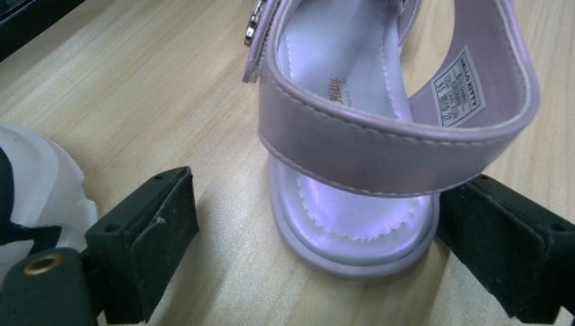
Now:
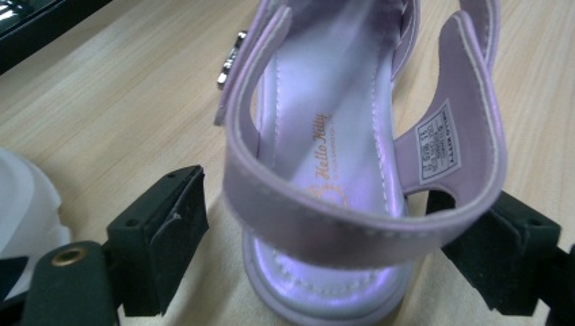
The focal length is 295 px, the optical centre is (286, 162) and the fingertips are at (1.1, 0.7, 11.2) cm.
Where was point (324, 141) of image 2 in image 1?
[341, 102]
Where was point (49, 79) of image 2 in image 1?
[53, 62]
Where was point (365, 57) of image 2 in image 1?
[371, 24]
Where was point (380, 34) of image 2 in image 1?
[383, 2]
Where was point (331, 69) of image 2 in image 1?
[339, 37]
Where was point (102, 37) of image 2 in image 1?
[101, 21]
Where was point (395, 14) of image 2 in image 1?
out of view
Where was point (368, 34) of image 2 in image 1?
[371, 3]
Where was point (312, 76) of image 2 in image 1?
[322, 45]
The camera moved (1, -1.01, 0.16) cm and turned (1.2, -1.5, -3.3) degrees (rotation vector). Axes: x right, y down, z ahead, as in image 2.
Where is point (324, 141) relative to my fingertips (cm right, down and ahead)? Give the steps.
In image 1: (341, 102)
Lens distortion: small
Corrected for the turn = (341, 102) rotated by (-1.2, 1.5, 3.3) degrees = (352, 112)
Disparity in y = 112 - 141 = -29 px
Pixels from centre = 112 - 162 = -50 px
Depth = (focal length · move down - pixels from centre · move ahead) / disparity = (295 · (-1.01) - (-50) · 0.16) / (-29) = (-297.95 - (-8)) / (-29) = -289.95 / (-29) = 10.0 cm
Right of the camera = (x - centre x) · depth / focal length = (324 - 286) · 10.0 / 295 = 1.3 cm
Down from the camera = (y - centre y) · depth / focal length = (141 - 162) · 10.0 / 295 = -0.7 cm
Offset = (right, down, depth) - fingertips = (1.3, -0.7, 10.0) - (1.1, 0.7, 11.2) = (0.2, -1.4, -1.2) cm
Between the fingers? maybe
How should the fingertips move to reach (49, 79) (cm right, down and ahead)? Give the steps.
In image 1: (53, 62)
Lens distortion: small
Corrected for the turn = (53, 62) rotated by (-1.2, 1.5, 3.3) degrees = (73, 58)
Disparity in x = 73 - 49 = 24 px
Pixels from centre = 73 - 286 = -213 px
Depth = (focal length · move right - pixels from centre · move ahead) / disparity = (295 · 1 - (-213) · 0.16) / 24 = (295 - (-34.08)) / 24 = 329.08 / 24 = 13.7 cm
Right of the camera ≈ -11.2 cm
Down from the camera ≈ -3.9 cm
Offset = (right, down, depth) - fingertips = (-11.2, -3.9, 13.7) - (1.1, 0.7, 11.2) = (-12.3, -4.6, 2.5) cm
Between the fingers? no
